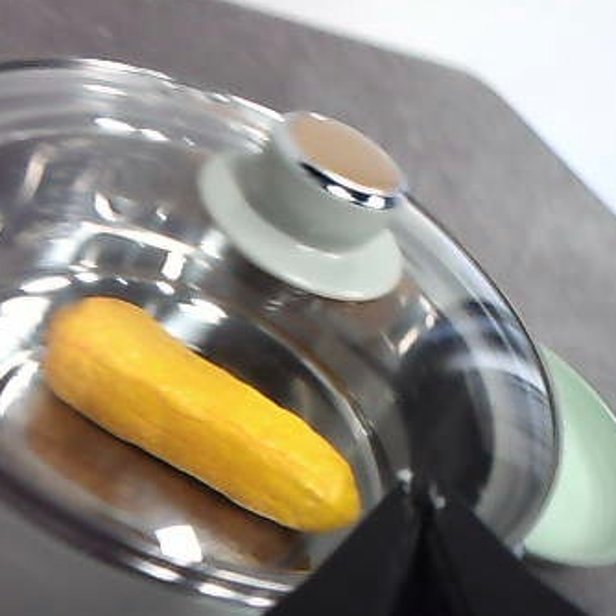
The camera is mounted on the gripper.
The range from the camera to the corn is 30.9 cm.
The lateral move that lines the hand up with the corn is 8.4 cm left.
